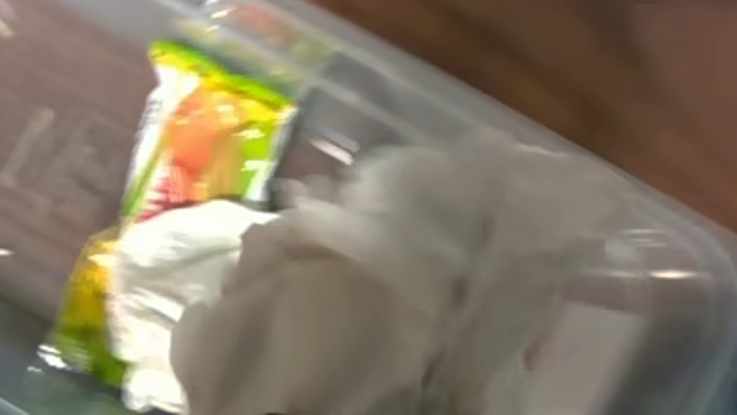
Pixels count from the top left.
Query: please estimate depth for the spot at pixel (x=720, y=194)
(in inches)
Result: 10.1 inches
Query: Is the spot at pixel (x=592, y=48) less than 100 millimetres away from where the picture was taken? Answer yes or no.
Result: No
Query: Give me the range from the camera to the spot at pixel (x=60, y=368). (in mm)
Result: 226 millimetres
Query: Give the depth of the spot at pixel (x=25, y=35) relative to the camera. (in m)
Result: 0.237 metres
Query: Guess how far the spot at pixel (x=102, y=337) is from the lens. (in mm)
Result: 220 millimetres
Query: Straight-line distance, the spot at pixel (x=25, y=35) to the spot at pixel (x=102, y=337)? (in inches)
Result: 4.9 inches
